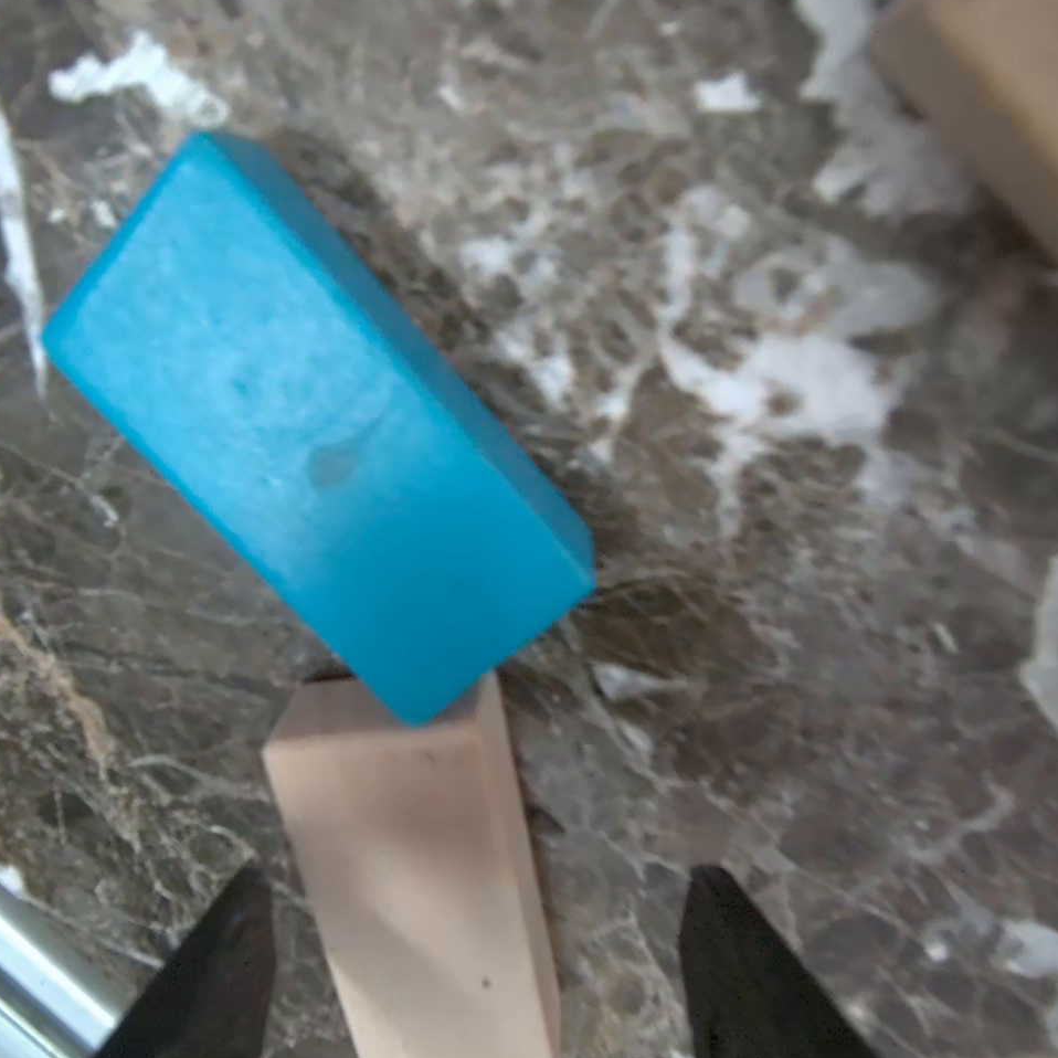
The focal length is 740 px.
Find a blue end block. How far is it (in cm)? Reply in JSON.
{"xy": [228, 334], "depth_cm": 7.7}
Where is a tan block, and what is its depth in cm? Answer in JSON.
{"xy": [404, 812], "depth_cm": 9.5}
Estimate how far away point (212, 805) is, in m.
0.118
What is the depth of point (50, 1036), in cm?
14.0
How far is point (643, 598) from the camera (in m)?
0.097
